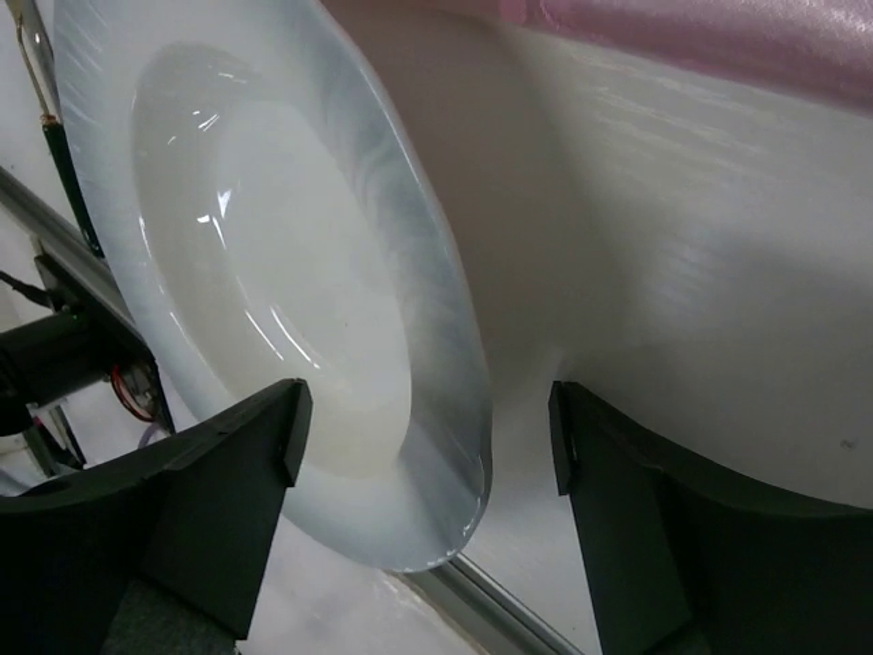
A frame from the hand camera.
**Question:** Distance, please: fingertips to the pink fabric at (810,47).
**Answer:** 0.110 m

